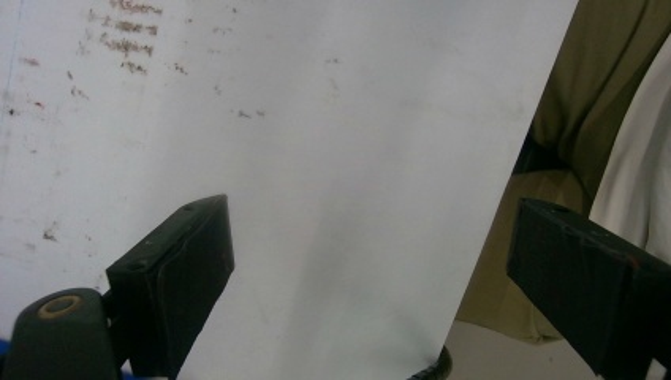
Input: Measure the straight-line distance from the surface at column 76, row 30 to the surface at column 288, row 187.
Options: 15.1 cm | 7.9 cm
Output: 15.1 cm
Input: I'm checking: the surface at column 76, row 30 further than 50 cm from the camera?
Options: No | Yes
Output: No
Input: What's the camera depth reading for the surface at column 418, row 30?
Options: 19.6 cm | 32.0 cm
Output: 19.6 cm
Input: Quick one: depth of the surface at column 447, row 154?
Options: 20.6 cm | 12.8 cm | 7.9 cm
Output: 20.6 cm
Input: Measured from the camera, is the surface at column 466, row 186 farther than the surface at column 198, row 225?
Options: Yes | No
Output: Yes
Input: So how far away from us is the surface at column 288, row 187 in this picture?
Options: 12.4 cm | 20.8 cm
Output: 20.8 cm
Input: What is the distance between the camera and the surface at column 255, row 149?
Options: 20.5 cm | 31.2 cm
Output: 20.5 cm
